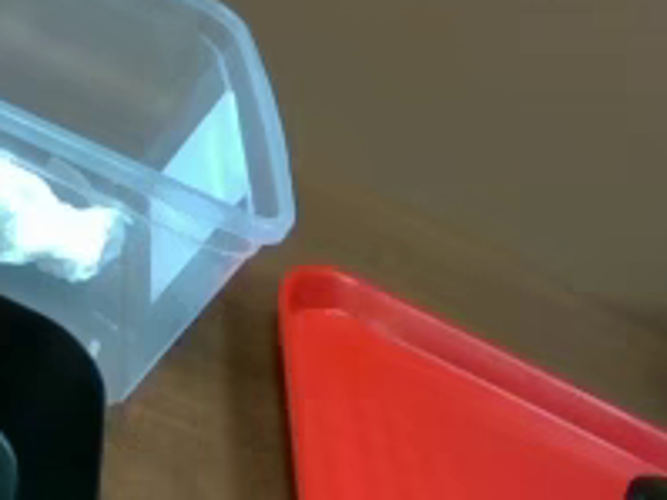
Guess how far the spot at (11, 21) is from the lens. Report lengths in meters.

0.457 meters

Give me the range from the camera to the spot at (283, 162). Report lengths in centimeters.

38.3 centimeters

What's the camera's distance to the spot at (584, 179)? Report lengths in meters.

0.718 meters

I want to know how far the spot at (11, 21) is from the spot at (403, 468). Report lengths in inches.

9.9 inches

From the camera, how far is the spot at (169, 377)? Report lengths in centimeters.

42.5 centimeters

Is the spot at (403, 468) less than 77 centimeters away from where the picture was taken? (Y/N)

Y

